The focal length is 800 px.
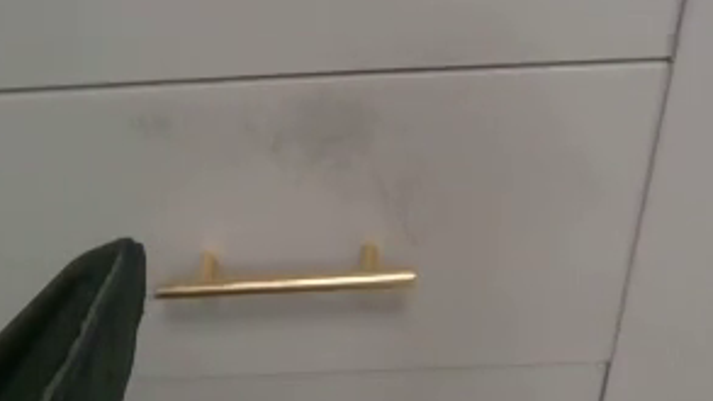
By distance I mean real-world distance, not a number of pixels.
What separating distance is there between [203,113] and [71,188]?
9.0cm

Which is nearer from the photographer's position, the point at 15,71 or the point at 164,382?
the point at 15,71

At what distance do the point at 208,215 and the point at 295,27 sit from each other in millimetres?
123

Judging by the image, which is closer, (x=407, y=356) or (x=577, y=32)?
(x=577, y=32)

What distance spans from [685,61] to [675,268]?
144 mm

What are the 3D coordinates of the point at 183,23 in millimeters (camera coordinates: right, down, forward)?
(-77, -79, 367)

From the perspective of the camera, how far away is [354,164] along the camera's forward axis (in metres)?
0.416

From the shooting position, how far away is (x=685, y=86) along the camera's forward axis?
386mm

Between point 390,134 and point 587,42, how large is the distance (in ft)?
0.341

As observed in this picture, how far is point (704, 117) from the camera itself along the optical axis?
15.70 inches

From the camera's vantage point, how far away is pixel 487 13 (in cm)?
36.2

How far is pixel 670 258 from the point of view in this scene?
0.462 m

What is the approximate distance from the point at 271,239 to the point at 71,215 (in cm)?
10.9

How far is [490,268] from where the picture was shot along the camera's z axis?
18.35 inches

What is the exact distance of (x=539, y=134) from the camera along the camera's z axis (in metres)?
0.404

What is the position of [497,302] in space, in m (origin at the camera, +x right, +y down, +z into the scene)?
(0.087, 0.064, 0.485)

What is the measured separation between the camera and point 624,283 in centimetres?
47.5

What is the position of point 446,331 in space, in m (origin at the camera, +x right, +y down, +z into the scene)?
(0.058, 0.085, 0.504)

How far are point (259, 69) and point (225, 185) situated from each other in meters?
0.073

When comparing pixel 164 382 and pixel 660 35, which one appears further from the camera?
pixel 164 382

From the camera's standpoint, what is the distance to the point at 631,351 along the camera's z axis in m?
0.518
